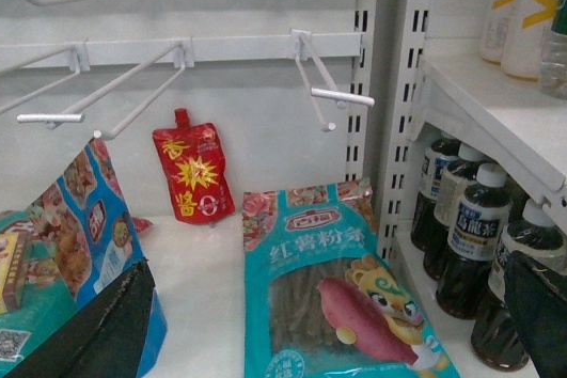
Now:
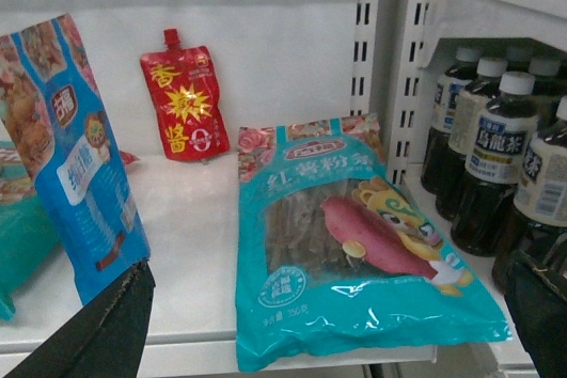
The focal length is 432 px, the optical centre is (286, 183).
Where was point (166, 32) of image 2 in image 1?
[176, 112]
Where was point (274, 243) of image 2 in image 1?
[277, 323]
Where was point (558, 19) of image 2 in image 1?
[516, 160]
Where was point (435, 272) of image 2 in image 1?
[415, 357]
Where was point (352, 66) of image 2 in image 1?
[347, 136]
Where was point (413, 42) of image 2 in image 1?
[402, 116]
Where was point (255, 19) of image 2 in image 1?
[258, 99]
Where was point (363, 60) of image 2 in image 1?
[357, 131]
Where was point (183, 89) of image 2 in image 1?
[191, 160]
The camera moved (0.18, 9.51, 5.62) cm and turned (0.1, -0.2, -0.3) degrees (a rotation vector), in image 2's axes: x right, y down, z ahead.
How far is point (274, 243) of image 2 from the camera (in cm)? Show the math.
Same point in image 1: (277, 323)
Lens distortion: small
With the camera's turn undone = (277, 323) rotated by (-0.1, 0.2, 0.3) degrees = (278, 324)
Disparity in y = 324 - 243 = 81 px
Pixels from centre = 324 - 183 = 141 px
Depth = (focal length · move down - pixels from centre · move ahead) / disparity = (432 · 9.51 - 141 · 5.62) / 81 = (4108.32 - 792.42) / 81 = 3315.9 / 81 = 40.9 cm
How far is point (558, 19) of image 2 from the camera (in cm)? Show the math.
Same point in image 1: (516, 160)
Lens distortion: small
With the camera's turn undone = (516, 160) rotated by (-0.1, 0.2, 0.3) degrees = (518, 162)
Disparity in y = 162 - 19 = 143 px
Pixels from centre = 162 - 183 = -21 px
Depth = (focal length · move down - pixels from centre · move ahead) / disparity = (432 · 9.51 - (-21) · 5.62) / 143 = (4108.32 - (-118.02)) / 143 = 4226.34 / 143 = 29.6 cm
